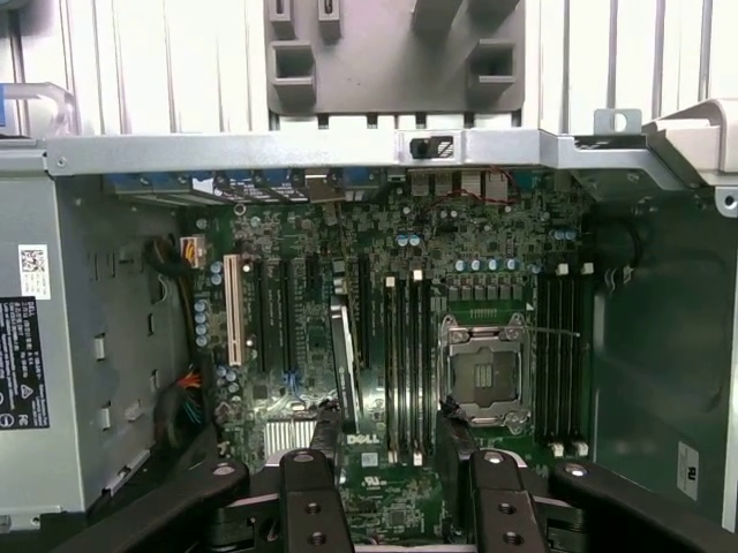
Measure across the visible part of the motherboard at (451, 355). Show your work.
True span ~ 30.2 cm
Opposite edges: (215, 364), (586, 351)
Span in pixels = sqrt((586 - 215)**2 + (364 - 351)**2) = 371 px
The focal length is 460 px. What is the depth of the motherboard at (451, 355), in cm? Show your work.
Distance from the camera = focal length * true span / span in pixels = 460 * 30.2 / 371 = 37.4 cm
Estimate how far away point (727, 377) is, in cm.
22.8
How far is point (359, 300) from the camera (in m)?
0.36
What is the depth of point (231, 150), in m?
0.20
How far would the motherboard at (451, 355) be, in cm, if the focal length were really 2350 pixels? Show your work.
Distance from the camera = focal length * true span / span in pixels = 2350 * 30.2 / 371 = 191.3 cm
